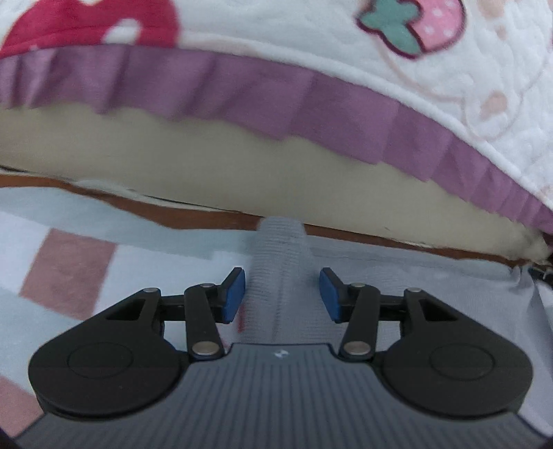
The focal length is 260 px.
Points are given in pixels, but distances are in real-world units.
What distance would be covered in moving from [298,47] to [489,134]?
0.538 ft

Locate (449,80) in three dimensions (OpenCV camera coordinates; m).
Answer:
(0.113, -0.092, 0.125)

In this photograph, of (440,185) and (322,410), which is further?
(440,185)

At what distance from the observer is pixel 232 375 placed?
5.3 cm

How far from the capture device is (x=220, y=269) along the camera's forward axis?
172 mm

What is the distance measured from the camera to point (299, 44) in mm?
119

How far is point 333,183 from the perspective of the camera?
0.616 feet

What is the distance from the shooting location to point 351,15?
0.345ft

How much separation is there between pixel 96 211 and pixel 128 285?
0.076 meters

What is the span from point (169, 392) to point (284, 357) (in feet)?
0.099

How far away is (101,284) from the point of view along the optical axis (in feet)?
0.447

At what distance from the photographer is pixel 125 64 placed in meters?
0.117

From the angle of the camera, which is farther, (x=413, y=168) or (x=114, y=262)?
(x=413, y=168)

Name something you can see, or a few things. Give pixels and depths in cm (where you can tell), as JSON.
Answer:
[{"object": "brown base strip", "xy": [194, 214], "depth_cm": 19.7}, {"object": "grey ribbed garment", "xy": [276, 249]}, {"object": "purple pleated frill", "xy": [241, 90], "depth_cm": 13.8}]

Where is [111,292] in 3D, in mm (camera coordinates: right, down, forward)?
(-107, 47, 135)

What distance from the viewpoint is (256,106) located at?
146 millimetres

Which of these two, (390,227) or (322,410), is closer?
(322,410)

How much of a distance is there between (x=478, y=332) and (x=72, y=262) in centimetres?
22.3
